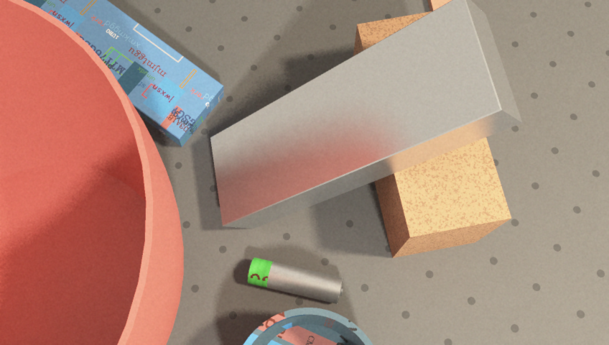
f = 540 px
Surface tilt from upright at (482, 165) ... 90 deg
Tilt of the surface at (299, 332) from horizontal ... 0 deg
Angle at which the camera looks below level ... 72 deg
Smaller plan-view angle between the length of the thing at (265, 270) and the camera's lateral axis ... 13 deg
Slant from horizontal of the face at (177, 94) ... 11 deg
